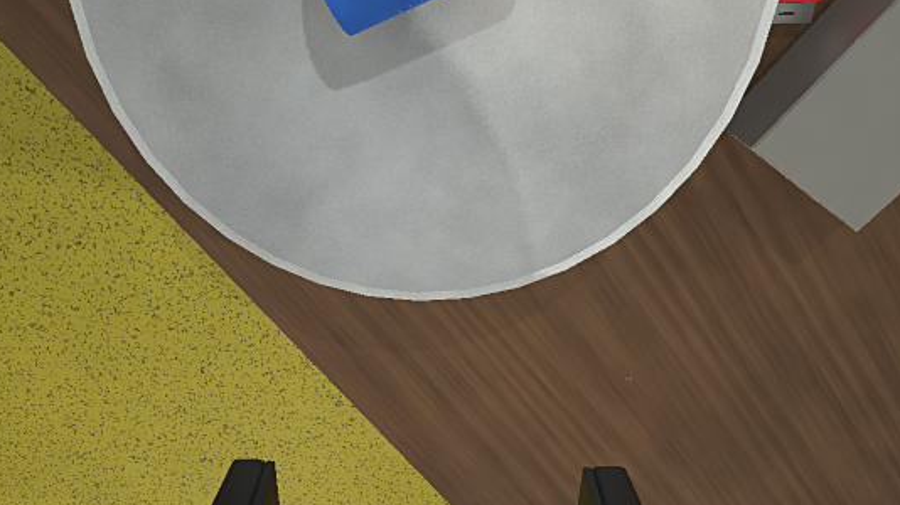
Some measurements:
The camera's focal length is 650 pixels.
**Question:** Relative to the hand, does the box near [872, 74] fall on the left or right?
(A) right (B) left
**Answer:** A

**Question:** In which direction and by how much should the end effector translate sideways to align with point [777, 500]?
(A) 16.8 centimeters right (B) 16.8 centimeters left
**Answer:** A

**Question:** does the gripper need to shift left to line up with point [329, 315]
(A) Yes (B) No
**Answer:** A

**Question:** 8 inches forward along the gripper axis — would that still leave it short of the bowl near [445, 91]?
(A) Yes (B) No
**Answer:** B

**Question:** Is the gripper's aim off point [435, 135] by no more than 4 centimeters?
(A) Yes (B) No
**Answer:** B

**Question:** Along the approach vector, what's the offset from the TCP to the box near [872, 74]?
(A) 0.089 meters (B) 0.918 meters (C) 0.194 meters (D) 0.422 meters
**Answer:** A

